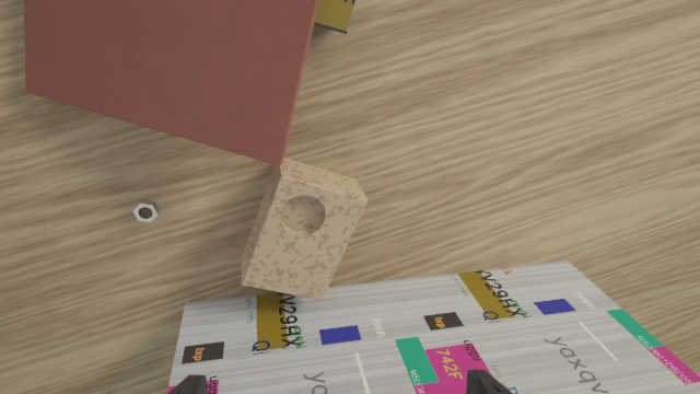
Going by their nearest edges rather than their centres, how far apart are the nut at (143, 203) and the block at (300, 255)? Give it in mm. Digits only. 47
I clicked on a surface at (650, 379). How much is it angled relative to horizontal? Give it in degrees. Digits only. 90
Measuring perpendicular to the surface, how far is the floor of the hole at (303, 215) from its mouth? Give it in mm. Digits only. 5
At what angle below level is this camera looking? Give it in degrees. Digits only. 61
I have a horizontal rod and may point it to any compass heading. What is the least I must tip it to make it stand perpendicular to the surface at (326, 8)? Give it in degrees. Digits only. 90
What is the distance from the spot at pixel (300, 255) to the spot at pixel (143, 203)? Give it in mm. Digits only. 79
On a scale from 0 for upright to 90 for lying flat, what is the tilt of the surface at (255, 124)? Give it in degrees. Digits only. 73
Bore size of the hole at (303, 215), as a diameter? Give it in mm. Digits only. 22
